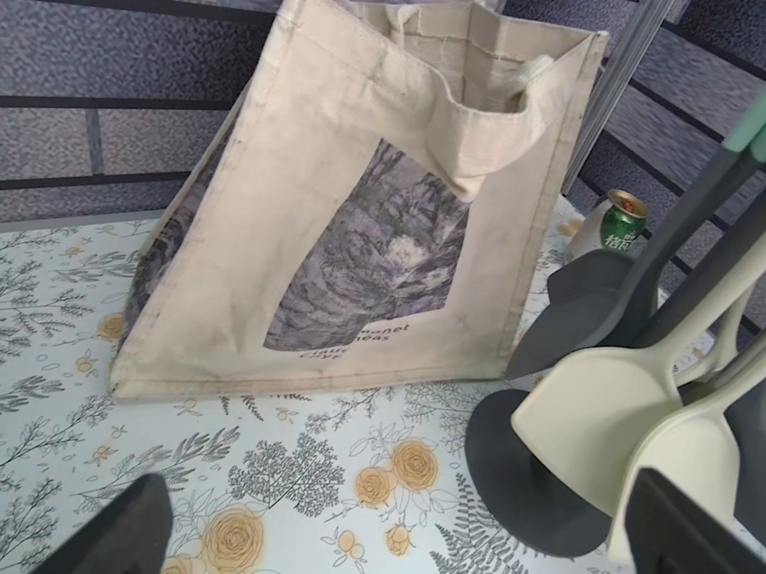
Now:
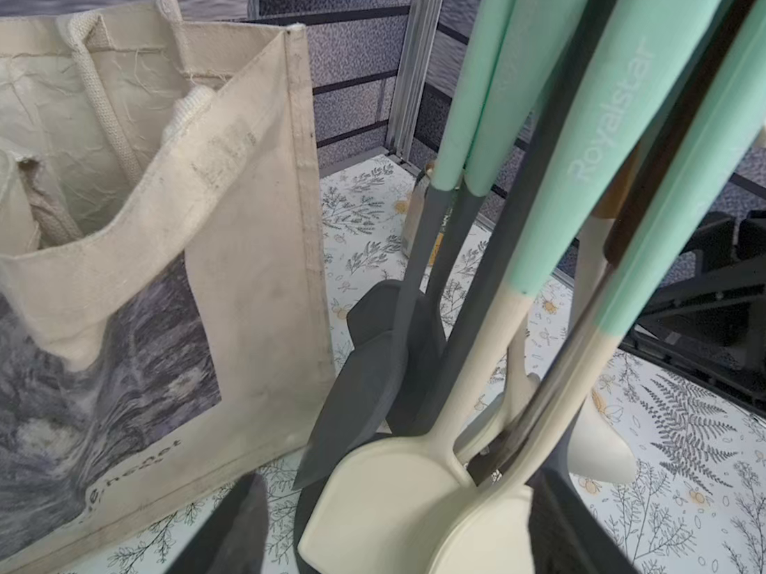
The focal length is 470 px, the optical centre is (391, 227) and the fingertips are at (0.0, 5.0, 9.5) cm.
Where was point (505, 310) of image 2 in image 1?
out of view
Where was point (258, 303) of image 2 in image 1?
[491, 241]
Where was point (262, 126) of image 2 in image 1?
[566, 97]
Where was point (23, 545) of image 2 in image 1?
[320, 345]
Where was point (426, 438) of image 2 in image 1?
[648, 351]
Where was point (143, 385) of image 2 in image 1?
[418, 264]
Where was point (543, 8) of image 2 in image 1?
out of view
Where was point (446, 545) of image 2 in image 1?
[650, 439]
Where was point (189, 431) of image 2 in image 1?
[416, 321]
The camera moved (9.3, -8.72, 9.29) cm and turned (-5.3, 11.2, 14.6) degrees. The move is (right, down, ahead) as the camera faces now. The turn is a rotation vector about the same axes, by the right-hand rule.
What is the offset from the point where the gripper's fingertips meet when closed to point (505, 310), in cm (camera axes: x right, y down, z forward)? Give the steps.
Match in image 1: out of view, so can't triangulate
Estimated depth ≈ 16.5 cm
Right of the camera ≈ 4.0 cm
Down from the camera ≈ 2.7 cm
From the fingertips = (right, down, depth) − fingertips = (4.0, 2.7, 16.5) − (0.0, 5.0, 9.5) = (4.0, -2.3, 7.0) cm
Between the fingers? no
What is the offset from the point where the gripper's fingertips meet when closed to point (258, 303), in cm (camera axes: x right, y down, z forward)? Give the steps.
Match in image 1: (491, 241)
Lens distortion: small
Corrected for the turn = (491, 241) rotated by (5.3, -11.2, -14.6) degrees = (394, 184)
Parallax in x = 394 − 258 = 136 px
Pixels from centre = 394 − 391 = 3 px
Depth = (focal length × move right − pixels from centre × move ahead) / parallax = (470 × 9.3 − 3 × 9.29) / 136 = (4371 − 27.87) / 136 = 4343.13 / 136 = 31.9 cm
Right of the camera ≈ -9.0 cm
Down from the camera ≈ 4.9 cm
From the fingertips = (right, down, depth) − fingertips = (-9.0, 4.9, 31.9) − (0.0, 5.0, 9.5) = (-9.0, -0.1, 22.4) cm
Between the fingers? no
